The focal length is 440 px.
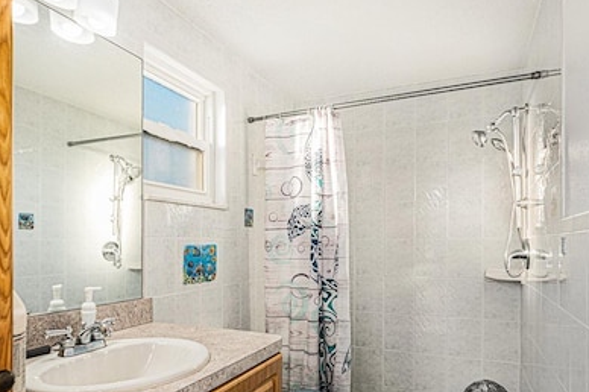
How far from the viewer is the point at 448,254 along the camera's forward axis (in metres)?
2.93

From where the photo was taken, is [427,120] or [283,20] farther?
[427,120]

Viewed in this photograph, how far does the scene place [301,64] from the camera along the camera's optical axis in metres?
2.75

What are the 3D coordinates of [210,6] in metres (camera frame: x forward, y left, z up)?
(2.09, 0.40, 0.87)

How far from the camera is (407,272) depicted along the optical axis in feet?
9.89

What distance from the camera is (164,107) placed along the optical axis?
2170 millimetres

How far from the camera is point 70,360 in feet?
3.92

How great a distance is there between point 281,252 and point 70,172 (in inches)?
49.8

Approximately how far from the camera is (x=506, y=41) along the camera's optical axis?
2529 millimetres

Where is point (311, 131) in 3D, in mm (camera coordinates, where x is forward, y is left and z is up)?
(2489, -89, 350)

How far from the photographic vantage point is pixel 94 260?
1.58 m

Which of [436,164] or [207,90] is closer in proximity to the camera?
[207,90]

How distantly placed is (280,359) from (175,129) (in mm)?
1218

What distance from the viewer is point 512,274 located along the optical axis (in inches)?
90.7

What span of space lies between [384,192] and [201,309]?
159 centimetres

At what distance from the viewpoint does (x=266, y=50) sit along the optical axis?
8.37ft

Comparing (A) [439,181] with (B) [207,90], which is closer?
(B) [207,90]

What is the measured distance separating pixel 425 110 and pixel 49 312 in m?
2.57

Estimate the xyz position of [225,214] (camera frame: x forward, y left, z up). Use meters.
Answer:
(2.40, 0.39, -0.11)

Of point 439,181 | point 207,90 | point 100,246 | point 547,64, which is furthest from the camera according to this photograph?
point 439,181

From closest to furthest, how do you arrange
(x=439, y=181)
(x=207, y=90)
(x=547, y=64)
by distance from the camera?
1. (x=547, y=64)
2. (x=207, y=90)
3. (x=439, y=181)

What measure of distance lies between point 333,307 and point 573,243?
4.33ft

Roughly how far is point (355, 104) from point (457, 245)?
1221 millimetres
